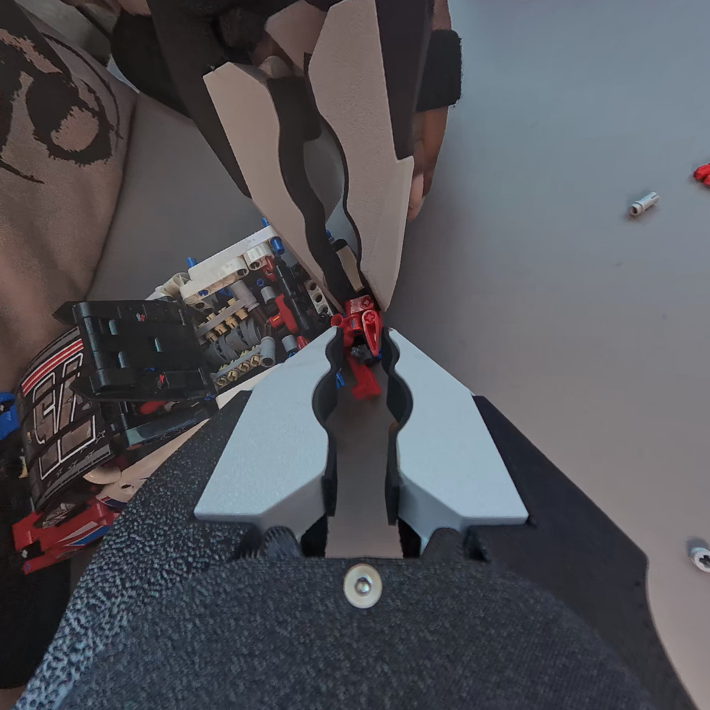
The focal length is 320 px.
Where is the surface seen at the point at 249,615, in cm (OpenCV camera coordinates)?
(-1.5, 3.8, 4.6)

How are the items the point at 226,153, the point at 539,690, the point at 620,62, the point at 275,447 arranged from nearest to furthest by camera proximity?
the point at 539,690
the point at 275,447
the point at 226,153
the point at 620,62

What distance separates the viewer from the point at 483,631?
0.043m

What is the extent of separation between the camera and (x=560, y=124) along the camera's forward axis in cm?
15.8

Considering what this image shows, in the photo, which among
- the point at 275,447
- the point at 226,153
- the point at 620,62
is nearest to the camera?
the point at 275,447

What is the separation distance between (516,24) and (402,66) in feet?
0.460

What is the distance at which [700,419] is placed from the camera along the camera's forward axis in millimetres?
125

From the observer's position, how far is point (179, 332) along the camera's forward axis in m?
0.164

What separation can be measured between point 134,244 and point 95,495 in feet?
0.635

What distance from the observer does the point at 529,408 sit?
0.149m

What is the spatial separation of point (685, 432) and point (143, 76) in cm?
42.2

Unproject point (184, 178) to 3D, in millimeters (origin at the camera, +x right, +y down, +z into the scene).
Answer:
(-131, -136, 258)

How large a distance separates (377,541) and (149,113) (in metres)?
0.373

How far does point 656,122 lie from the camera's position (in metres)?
0.143

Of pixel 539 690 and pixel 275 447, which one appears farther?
pixel 275 447

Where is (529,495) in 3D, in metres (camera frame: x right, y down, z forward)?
(0.037, 0.029, 0.065)

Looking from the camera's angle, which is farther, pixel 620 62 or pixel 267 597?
pixel 620 62

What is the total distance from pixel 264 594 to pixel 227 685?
0.40 inches

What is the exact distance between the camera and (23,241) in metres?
0.233

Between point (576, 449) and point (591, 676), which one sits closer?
point (591, 676)

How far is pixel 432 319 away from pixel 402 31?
111mm

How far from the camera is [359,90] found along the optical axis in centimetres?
10.3

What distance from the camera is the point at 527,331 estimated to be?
153 millimetres
